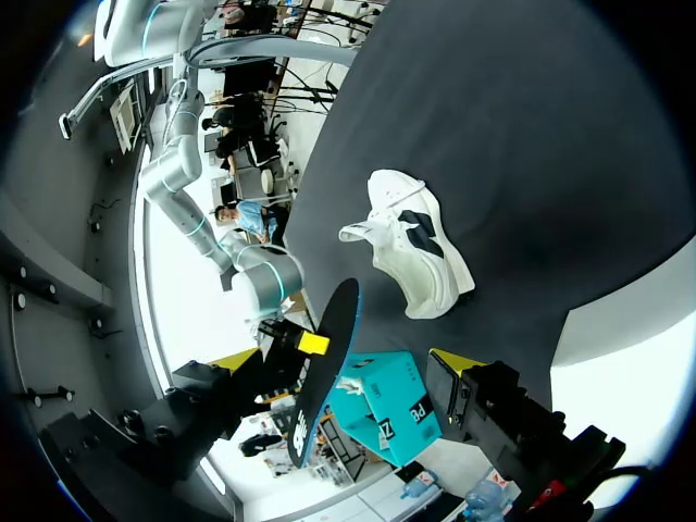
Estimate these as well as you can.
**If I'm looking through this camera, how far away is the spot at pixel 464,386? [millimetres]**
About 66 mm from the camera.

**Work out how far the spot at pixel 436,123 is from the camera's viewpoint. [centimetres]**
31.1 cm.

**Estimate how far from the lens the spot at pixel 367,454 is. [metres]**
It's about 2.562 m away.

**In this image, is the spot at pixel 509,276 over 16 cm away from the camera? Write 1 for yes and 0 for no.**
1

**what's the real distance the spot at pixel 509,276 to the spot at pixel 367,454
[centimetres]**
Somewhere around 358.5 cm.

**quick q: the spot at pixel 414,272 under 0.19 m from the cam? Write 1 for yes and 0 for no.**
0

